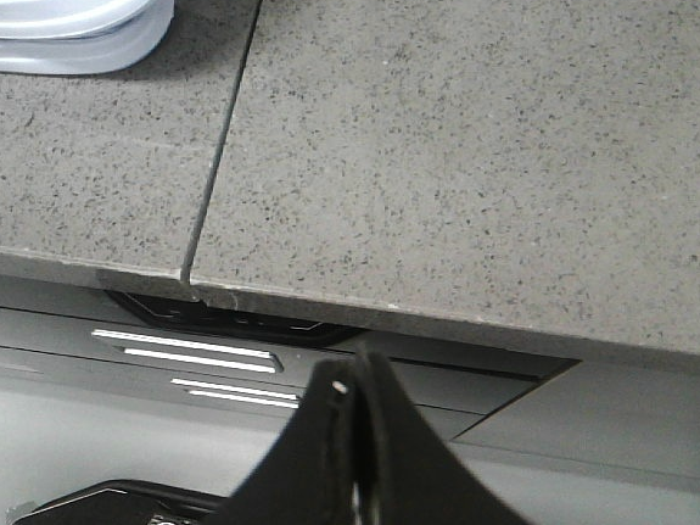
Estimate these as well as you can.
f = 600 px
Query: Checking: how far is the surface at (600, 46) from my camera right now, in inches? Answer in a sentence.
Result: Looking through the camera, the surface at (600, 46) is about 12.8 inches away.
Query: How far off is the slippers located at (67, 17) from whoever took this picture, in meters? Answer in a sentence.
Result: Seen from the camera, the slippers located at (67, 17) lies at a depth of 0.267 meters.
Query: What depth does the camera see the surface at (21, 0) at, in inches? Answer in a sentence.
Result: From the lens, the surface at (21, 0) is about 10.3 inches away.
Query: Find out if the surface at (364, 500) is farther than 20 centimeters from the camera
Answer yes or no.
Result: no
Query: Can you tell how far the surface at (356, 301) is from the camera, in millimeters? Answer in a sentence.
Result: The surface at (356, 301) has a depth from the camera of 275 millimeters.
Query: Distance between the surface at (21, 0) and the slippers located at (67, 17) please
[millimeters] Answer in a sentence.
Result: Going straight from the surface at (21, 0) to the slippers located at (67, 17) covers 20 millimeters.
